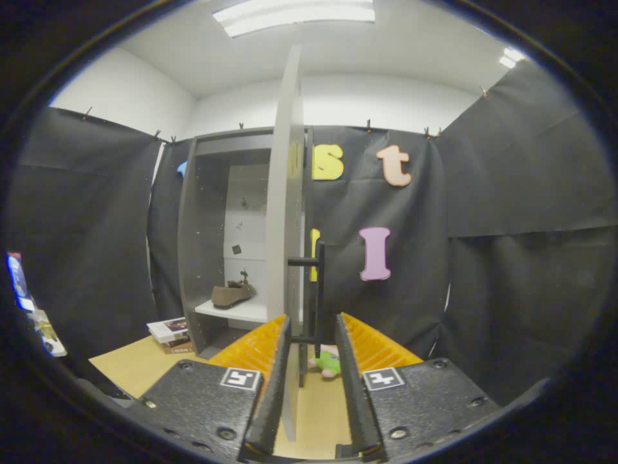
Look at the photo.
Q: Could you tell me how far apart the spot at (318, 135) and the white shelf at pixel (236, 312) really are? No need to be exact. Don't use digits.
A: One hundred eight centimetres.
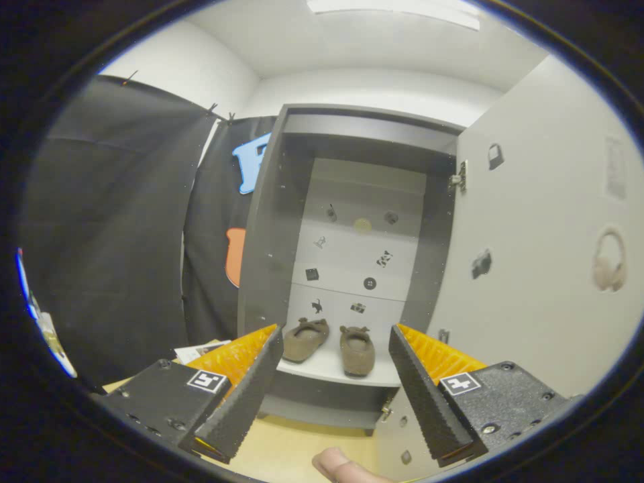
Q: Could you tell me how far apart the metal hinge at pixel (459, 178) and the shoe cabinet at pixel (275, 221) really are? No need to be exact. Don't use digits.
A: Thirty-eight centimetres.
